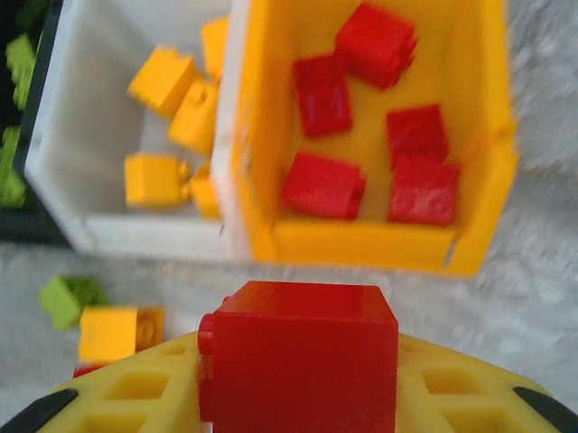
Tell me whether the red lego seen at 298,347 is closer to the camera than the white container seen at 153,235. Yes.
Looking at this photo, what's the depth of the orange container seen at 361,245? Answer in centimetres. 18.4 centimetres.
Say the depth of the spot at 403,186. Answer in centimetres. 18.4 centimetres.
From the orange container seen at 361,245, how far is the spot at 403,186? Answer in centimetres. 3.8 centimetres.
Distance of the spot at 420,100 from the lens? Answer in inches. 9.1 inches.
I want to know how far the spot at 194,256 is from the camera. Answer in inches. 8.4 inches.
